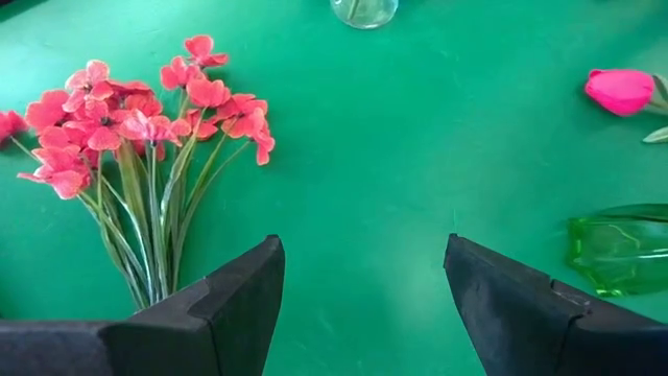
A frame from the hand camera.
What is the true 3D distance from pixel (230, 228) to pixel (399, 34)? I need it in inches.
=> 8.4 inches
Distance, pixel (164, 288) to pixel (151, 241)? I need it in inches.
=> 1.3 inches
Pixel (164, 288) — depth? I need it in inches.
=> 8.3 inches
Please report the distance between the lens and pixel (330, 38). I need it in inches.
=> 11.2 inches
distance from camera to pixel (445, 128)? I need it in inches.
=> 10.6 inches
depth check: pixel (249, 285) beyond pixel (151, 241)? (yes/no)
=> no
